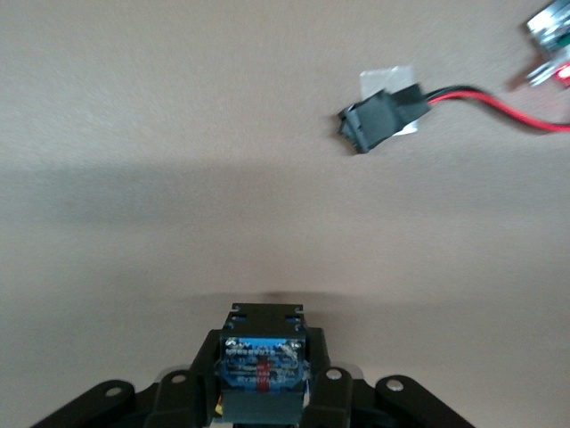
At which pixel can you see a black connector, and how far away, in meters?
[378,116], 0.148 meters

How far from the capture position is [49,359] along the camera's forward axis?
184mm

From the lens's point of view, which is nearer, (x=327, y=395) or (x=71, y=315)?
(x=327, y=395)

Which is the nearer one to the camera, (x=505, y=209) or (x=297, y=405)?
(x=297, y=405)

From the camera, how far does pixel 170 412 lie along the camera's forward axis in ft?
0.30

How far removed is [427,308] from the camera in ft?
0.58

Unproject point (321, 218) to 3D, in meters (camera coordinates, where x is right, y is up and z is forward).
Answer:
(0.016, 0.000, 0.168)

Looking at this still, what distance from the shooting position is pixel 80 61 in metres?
0.16

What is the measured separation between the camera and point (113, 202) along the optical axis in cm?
16.8

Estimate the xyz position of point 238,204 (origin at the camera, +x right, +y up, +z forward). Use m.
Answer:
(-0.024, 0.006, 0.167)

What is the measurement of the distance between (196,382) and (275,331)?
36mm

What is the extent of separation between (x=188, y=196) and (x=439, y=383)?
164mm

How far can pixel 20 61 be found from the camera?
0.16m

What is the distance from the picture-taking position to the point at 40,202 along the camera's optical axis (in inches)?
6.62

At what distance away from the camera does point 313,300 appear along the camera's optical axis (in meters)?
0.18

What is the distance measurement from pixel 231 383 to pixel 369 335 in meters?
0.08

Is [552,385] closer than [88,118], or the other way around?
[88,118]

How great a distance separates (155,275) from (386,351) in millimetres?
127
